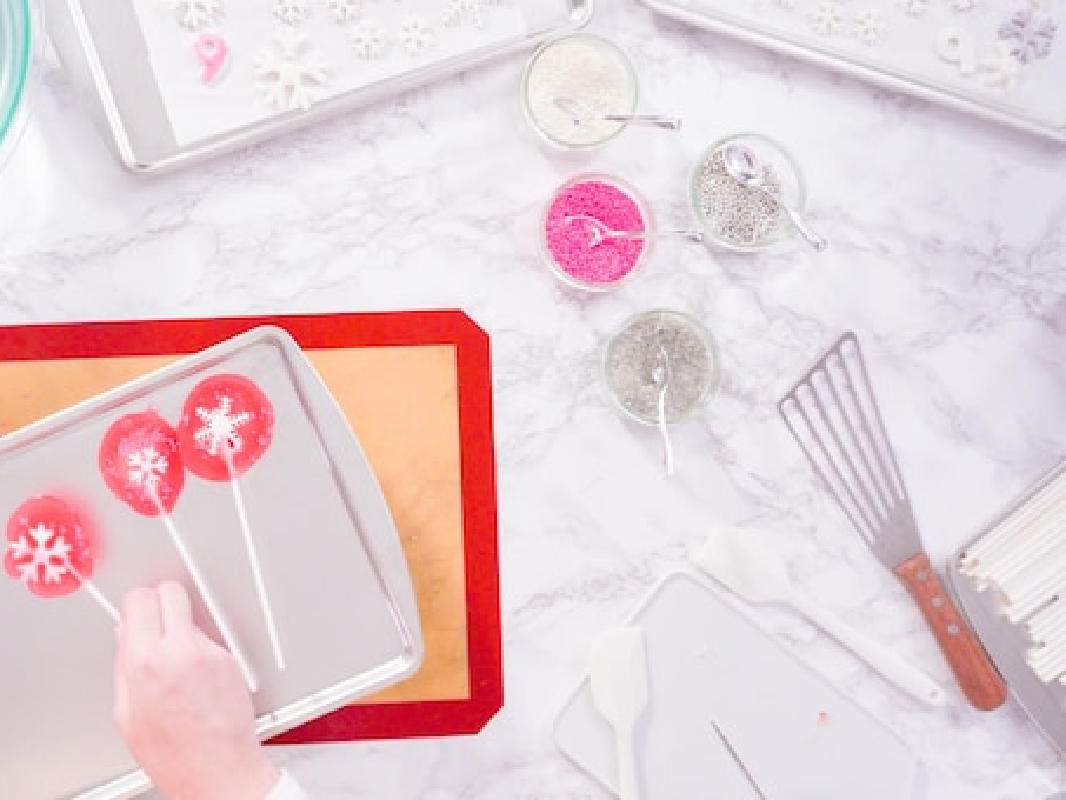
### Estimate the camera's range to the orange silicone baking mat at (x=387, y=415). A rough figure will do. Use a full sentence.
In this image, the depth of the orange silicone baking mat at (x=387, y=415) is roughly 107cm.

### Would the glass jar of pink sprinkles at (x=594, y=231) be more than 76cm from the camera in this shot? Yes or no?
yes

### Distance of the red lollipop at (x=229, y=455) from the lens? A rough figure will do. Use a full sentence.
The z-distance from the camera to the red lollipop at (x=229, y=455) is 100cm.

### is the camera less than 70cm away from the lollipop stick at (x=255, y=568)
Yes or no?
no

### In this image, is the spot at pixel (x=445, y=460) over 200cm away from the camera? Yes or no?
no

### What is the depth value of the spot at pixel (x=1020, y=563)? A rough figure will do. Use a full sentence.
In camera coordinates, the spot at pixel (x=1020, y=563) has a depth of 108cm.

